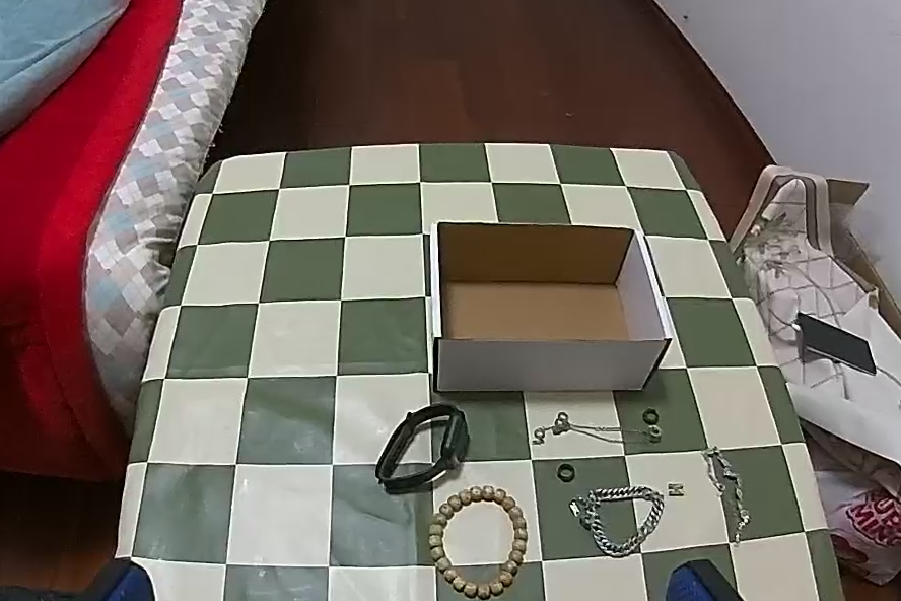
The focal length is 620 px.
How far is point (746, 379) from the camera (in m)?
0.497
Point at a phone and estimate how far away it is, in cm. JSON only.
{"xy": [820, 340], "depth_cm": 79.7}
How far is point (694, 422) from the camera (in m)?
0.475
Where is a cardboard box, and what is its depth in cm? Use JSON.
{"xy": [533, 309], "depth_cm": 53.7}
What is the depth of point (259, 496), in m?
0.450
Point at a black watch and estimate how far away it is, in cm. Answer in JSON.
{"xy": [454, 442], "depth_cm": 44.8}
